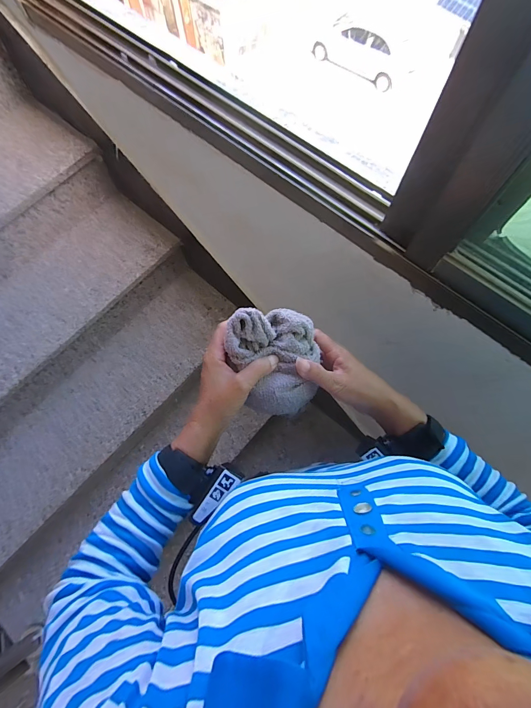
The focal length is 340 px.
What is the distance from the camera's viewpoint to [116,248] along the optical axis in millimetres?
1001

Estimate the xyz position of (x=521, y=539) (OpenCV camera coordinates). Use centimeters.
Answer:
(17.1, 12.4, 22.4)

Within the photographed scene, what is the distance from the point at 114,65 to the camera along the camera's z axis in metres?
0.614

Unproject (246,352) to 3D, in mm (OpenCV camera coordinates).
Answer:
(-21, -1, 381)

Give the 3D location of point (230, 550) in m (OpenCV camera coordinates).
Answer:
(-0.027, 0.151, 0.258)

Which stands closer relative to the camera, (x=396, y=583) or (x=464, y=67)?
(x=396, y=583)

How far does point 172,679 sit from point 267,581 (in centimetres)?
6.9

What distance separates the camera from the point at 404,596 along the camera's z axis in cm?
17.8

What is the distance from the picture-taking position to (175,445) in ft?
1.191

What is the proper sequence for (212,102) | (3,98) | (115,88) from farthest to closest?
(3,98) → (115,88) → (212,102)

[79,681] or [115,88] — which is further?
[115,88]

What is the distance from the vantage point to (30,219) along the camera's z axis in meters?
0.920

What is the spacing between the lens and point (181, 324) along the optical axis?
110.6 cm

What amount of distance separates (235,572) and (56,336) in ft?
2.956

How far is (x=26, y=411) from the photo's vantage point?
0.995 m

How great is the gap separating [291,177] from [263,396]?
35.7cm

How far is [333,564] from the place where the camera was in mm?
202

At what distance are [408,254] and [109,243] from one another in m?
0.881

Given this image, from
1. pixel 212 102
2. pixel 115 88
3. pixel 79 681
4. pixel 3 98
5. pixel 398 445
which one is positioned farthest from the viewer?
pixel 3 98

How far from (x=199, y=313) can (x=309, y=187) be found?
26.59 inches

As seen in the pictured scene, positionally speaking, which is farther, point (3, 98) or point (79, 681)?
point (3, 98)

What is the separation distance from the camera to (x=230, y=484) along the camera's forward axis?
37.4 centimetres

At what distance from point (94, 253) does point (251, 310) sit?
837 millimetres
